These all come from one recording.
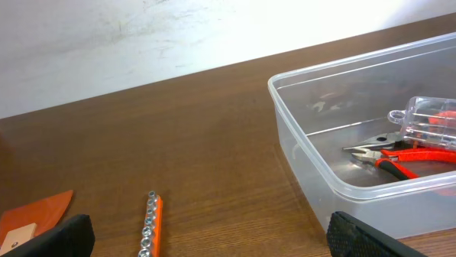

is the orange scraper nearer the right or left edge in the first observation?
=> left
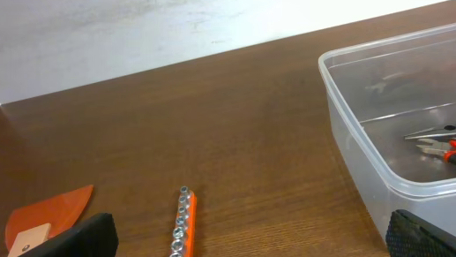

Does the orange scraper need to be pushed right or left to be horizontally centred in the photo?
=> right
